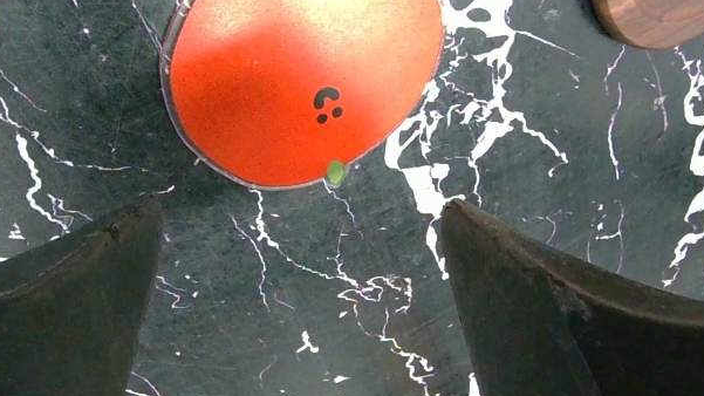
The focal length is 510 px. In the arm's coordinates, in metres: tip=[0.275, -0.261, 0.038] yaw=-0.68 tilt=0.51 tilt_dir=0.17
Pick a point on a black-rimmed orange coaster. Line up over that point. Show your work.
Black-rimmed orange coaster: pixel (305, 35)
Spot straight below the gripper: (280, 170)
Error right in the picture ≈ 0.008 m
Error up in the picture ≈ 0.044 m
Picture right, in the arm's axes = (cos(yaw), sin(yaw)) = (cos(-0.68), sin(-0.68)) = (0.778, -0.629)
Picture up, in the arm's axes = (-sin(yaw), cos(yaw)) = (0.629, 0.778)
Move = error right × picture right + error up × picture up = 0.008 × (0.778, -0.629) + 0.044 × (0.629, 0.778) = (0.034, 0.029) m
Goal = tip + move = (0.275, -0.261) + (0.034, 0.029) = (0.309, -0.232) m
Distance to move = √(0.034² + 0.029²) = 0.045 m
Lined up already (within 0.02 m)? 0.045 ≥ 0.02, so no
